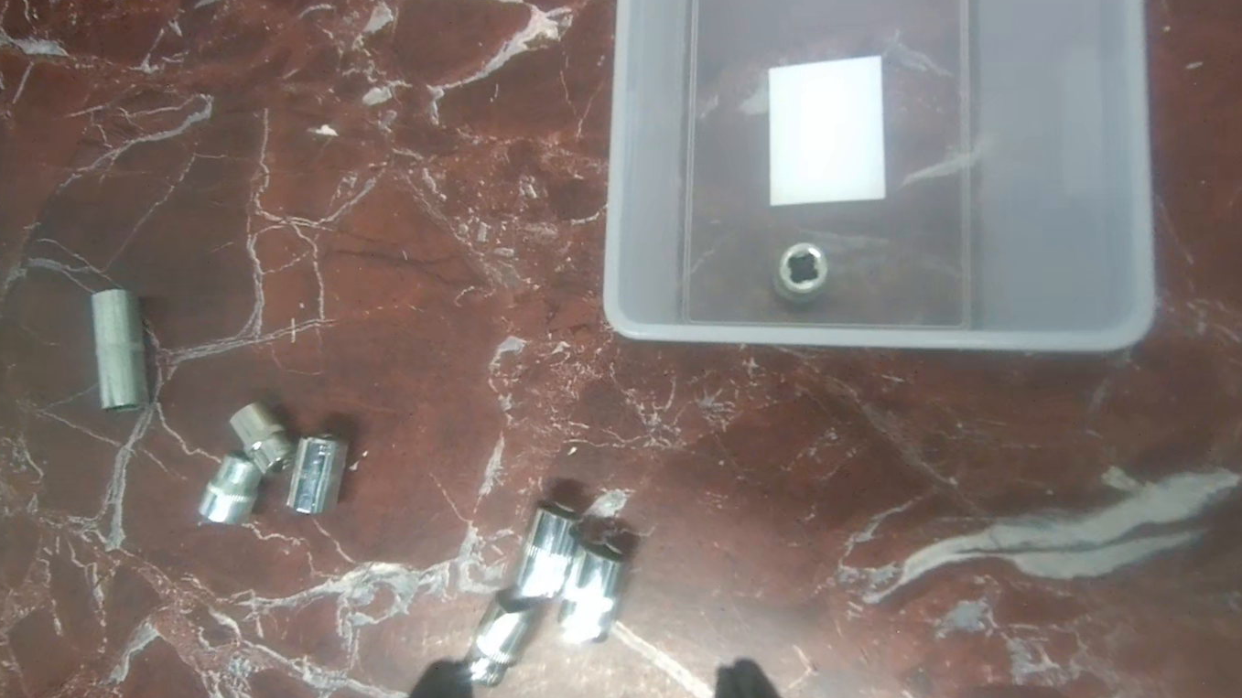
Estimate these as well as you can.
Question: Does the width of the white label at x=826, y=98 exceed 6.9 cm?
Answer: no

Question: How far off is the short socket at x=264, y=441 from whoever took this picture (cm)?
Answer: 23.9 cm

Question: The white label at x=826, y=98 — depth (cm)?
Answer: 20.7 cm

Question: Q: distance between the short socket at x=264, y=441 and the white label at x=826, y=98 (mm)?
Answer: 235 mm

